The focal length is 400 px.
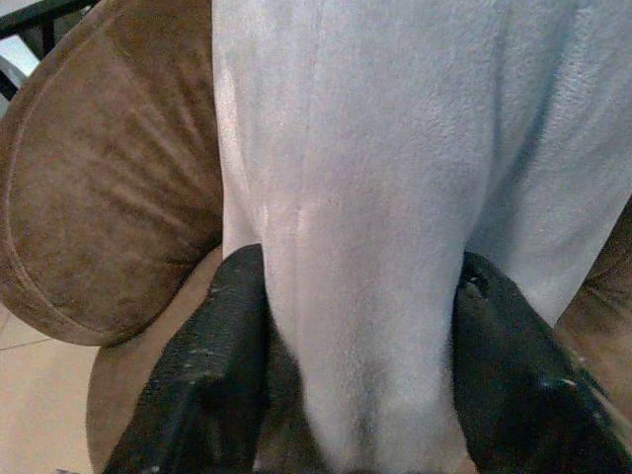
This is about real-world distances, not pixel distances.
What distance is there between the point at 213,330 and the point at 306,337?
17 millimetres

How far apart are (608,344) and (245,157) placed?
1.592 feet

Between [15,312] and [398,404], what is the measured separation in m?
0.618

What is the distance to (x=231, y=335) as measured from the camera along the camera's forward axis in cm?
6.2

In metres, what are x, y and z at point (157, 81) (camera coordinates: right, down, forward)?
(-0.223, -0.215, 0.551)

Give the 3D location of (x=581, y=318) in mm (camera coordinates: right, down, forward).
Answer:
(291, 91, 444)

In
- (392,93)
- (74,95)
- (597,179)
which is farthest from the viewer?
(74,95)

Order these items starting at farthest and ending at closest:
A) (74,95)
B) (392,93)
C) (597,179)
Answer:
(74,95)
(597,179)
(392,93)

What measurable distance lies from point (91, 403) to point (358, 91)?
2.256ft

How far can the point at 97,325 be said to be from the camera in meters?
0.564

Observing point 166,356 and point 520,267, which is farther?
point 520,267

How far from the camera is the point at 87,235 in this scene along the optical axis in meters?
0.533

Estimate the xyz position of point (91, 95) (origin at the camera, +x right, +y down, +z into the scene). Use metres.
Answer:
(-0.305, -0.190, 0.533)

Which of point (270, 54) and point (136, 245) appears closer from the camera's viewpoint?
point (270, 54)

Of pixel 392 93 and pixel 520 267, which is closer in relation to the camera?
pixel 392 93

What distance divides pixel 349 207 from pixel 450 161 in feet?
0.059

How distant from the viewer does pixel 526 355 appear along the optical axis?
62 mm

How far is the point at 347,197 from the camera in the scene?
0.064 metres

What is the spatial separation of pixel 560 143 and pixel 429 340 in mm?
49

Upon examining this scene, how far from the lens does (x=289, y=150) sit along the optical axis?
69 mm

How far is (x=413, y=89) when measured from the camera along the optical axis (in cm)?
6.1

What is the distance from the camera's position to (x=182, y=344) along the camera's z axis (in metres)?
0.063

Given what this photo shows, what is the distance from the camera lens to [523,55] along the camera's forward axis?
0.067 metres
